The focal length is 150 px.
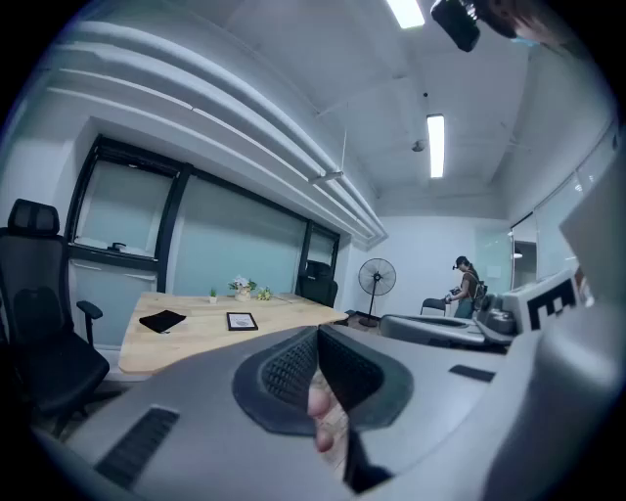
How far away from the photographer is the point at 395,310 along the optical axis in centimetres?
270.4

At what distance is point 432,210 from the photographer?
259.2cm

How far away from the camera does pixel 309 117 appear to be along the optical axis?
155.3 cm

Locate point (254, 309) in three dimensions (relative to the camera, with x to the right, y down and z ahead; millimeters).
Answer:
(-423, 410, 943)

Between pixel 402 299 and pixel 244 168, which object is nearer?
pixel 244 168

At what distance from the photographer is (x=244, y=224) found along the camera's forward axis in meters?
1.518

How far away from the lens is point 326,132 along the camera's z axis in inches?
72.45

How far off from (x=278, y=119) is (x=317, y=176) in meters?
0.709

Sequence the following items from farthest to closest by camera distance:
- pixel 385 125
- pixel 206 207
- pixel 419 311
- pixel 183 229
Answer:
1. pixel 419 311
2. pixel 385 125
3. pixel 206 207
4. pixel 183 229

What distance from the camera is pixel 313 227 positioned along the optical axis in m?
2.271

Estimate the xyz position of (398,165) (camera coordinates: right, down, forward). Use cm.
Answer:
(166.2, -171.0, 246.4)

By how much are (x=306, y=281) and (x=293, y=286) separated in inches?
27.77

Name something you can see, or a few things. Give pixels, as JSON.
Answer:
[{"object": "person", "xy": [464, 287]}]

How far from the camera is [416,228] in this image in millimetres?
2771

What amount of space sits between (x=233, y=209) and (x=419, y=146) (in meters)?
2.566

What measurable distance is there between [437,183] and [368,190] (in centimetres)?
160.8

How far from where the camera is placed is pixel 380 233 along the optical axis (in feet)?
9.889
